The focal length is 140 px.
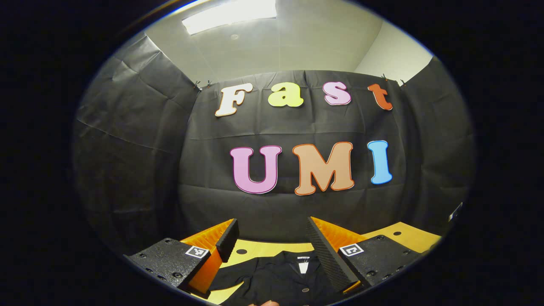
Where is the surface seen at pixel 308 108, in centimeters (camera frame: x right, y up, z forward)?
(22.7, 32.9, 77.2)

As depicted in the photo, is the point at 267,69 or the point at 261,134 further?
the point at 267,69

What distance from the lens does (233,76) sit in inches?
85.30

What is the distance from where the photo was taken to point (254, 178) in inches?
29.14

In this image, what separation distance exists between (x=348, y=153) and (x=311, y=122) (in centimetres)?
29.2

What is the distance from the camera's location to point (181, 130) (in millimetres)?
855

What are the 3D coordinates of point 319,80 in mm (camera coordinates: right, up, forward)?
(348, 621, 804)

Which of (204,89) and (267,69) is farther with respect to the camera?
(267,69)

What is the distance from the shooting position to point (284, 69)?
1.97m

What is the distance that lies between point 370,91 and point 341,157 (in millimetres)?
636

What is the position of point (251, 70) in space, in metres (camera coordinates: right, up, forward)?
(-0.382, 1.777, 2.039)

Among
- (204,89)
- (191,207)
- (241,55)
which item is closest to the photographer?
(191,207)

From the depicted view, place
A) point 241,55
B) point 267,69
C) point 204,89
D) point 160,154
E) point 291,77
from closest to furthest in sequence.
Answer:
point 160,154 → point 291,77 → point 204,89 → point 241,55 → point 267,69

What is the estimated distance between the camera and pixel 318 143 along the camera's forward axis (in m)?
0.70

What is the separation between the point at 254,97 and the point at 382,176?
1003 millimetres

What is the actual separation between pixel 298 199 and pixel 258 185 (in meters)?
0.24

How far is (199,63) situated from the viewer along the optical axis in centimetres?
164.0

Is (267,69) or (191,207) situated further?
(267,69)

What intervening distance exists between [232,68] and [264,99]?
1.87m

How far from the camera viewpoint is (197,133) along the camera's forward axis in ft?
2.94

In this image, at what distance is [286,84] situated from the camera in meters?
0.85

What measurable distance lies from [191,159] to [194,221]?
496 millimetres

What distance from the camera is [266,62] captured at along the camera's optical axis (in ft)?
5.98
